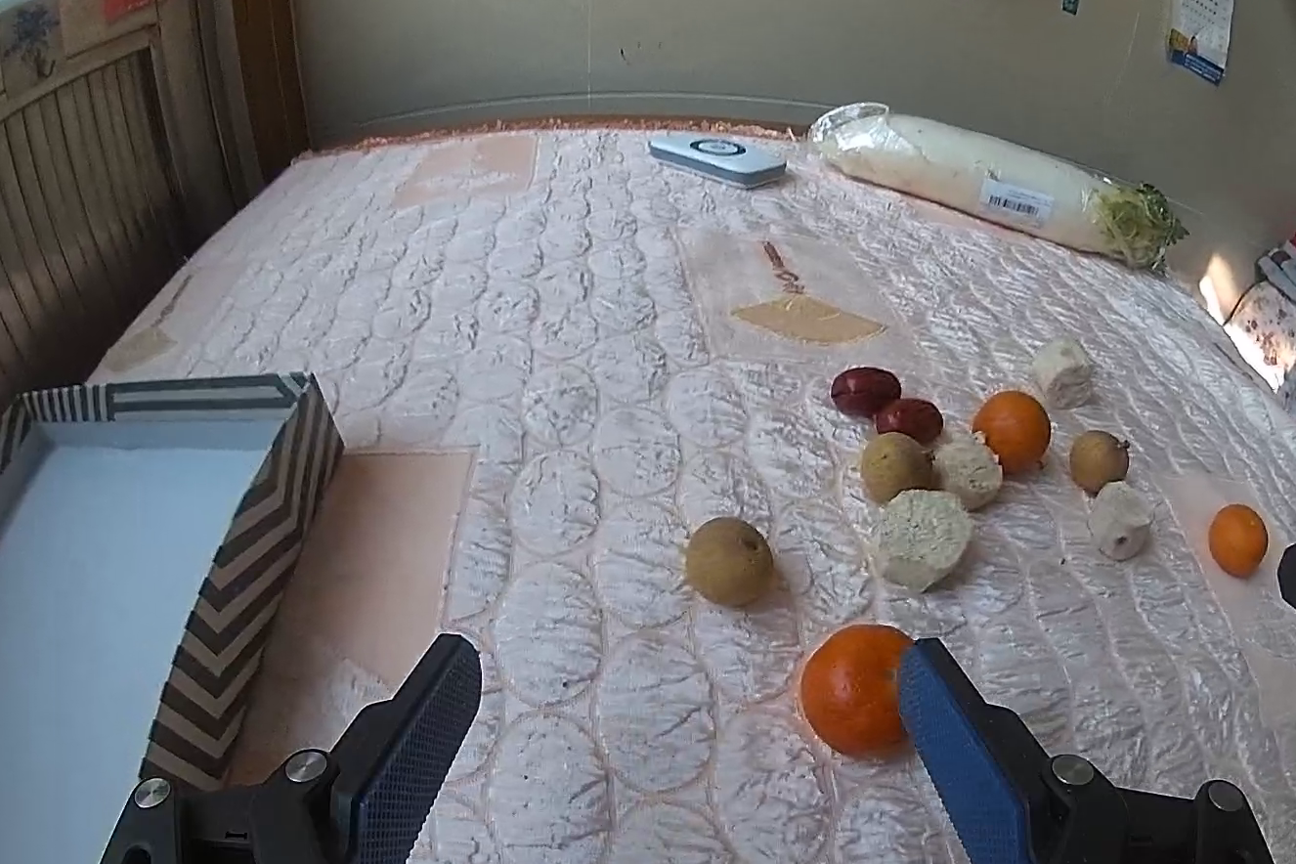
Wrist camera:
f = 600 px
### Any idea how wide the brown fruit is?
1.0 in

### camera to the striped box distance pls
6.0 in

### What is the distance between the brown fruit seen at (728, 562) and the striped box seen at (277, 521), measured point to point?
5.3 in

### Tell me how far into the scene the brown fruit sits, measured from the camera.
6.3 in

